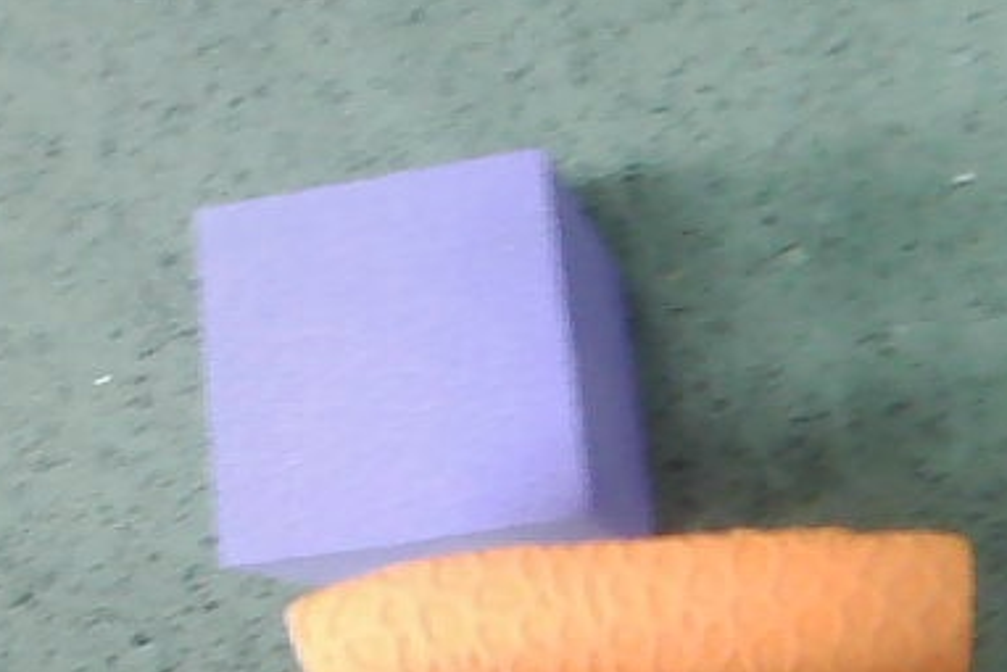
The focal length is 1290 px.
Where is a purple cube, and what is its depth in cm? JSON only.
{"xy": [420, 372], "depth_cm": 20.2}
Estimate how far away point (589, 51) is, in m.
0.271
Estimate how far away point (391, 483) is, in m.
0.199
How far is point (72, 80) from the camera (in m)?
0.295
